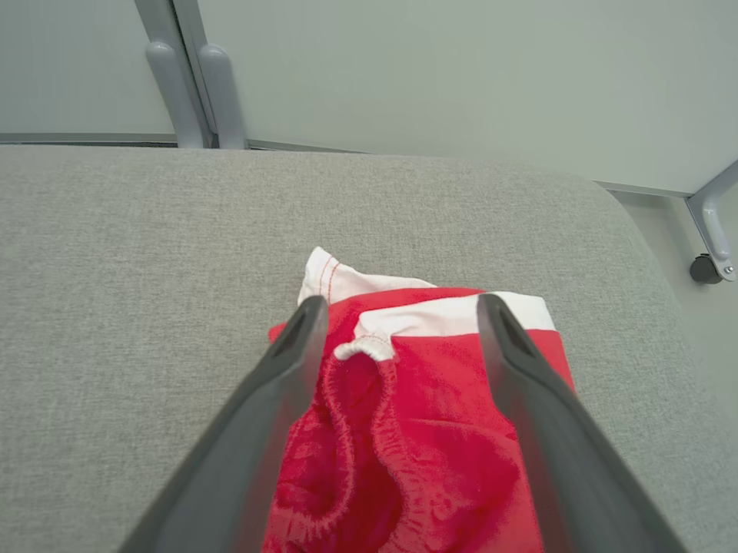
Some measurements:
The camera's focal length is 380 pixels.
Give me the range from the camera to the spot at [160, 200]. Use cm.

25.5 cm.

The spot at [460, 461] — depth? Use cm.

15.5 cm.

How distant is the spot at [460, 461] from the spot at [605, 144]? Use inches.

31.8 in.

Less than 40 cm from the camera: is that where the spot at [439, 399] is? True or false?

True.

